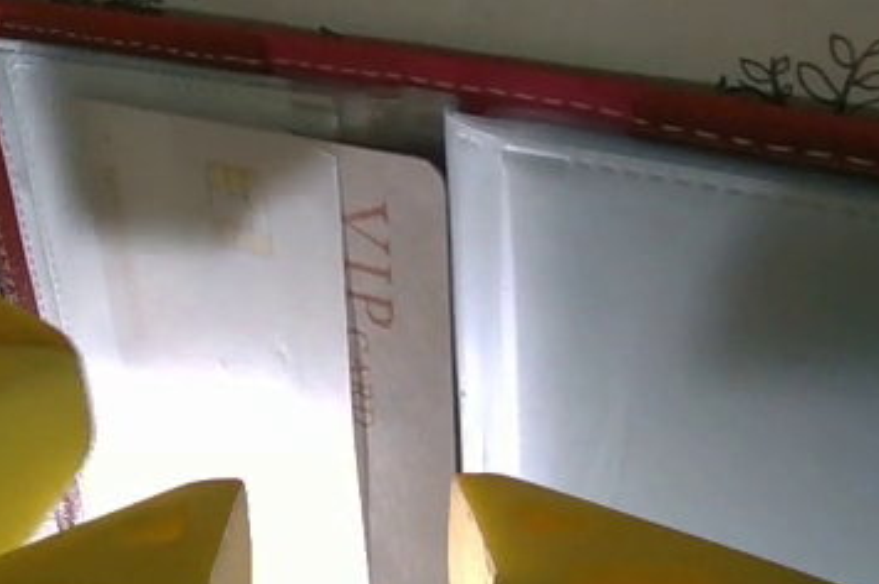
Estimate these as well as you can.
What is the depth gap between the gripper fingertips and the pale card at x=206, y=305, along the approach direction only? 4.1 centimetres.
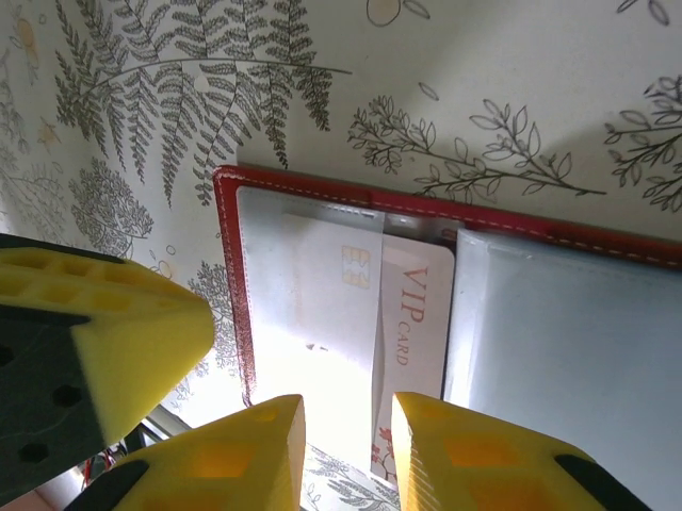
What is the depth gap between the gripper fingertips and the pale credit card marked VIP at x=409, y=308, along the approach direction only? 2.4 centimetres.
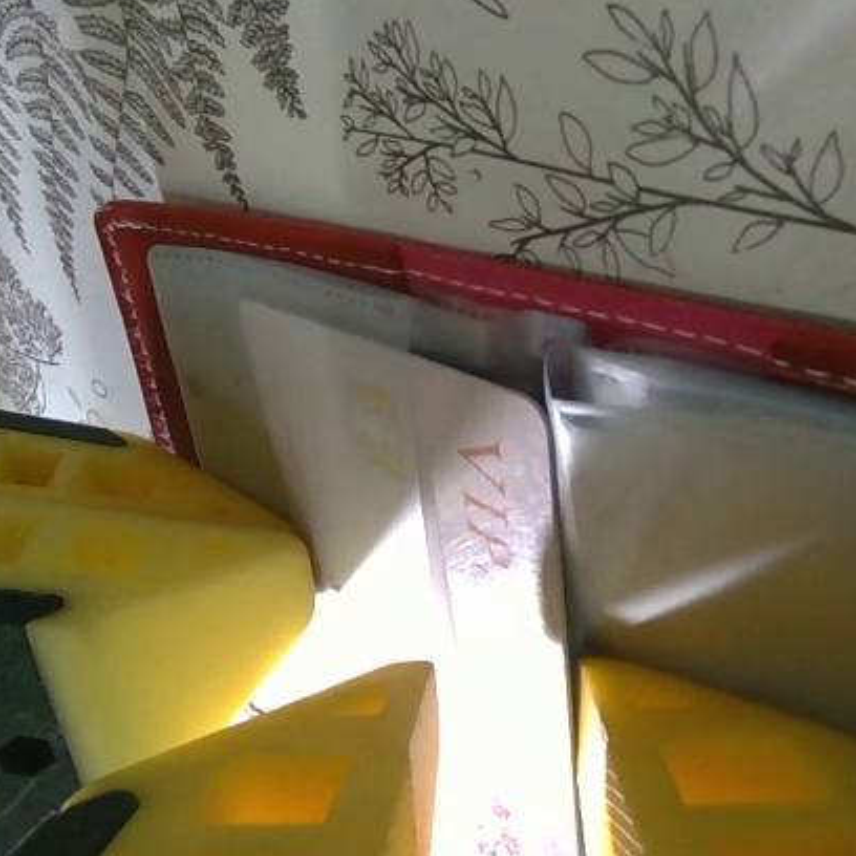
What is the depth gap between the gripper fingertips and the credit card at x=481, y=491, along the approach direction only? 0.7 centimetres.
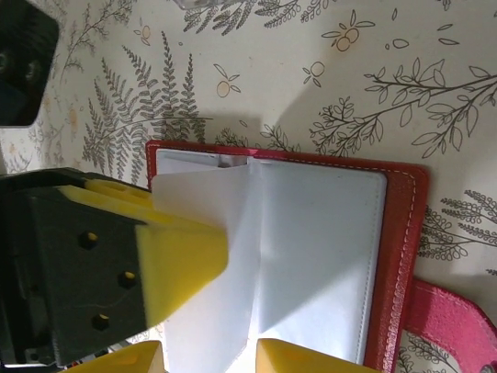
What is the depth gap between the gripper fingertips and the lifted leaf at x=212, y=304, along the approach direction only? 5.5 centimetres.
